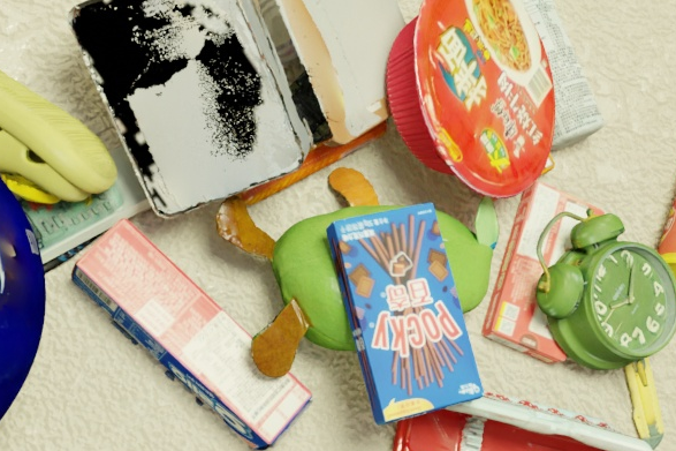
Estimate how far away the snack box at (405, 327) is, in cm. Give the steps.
Opposite edges: (376, 212), (427, 413)
True span ≈ 15.8 cm
Apparent span = √((427 - 376)² + (413 - 212)²) = 207 px
Focal length ≈ 1060 px
Distance from the camera = focal length × true span / apparent span = 1060 × 15.8 / 207 = 80.9 cm
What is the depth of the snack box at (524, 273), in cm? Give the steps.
Opposite edges: (561, 191), (522, 351)
True span ≈ 15.0 cm
Apparent span = √((561 - 522)² + (351 - 191)²) = 165 px
Distance from the camera = focal length × true span / apparent span = 1060 × 15.0 / 165 = 96.4 cm
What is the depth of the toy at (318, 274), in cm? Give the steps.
Opposite edges: (254, 338), (491, 265)
True span ≈ 20.4 cm
Apparent span = √((491 - 254)² + (338 - 265)²) = 248 px
Distance from the camera = focal length × true span / apparent span = 1060 × 20.4 / 248 = 87.2 cm
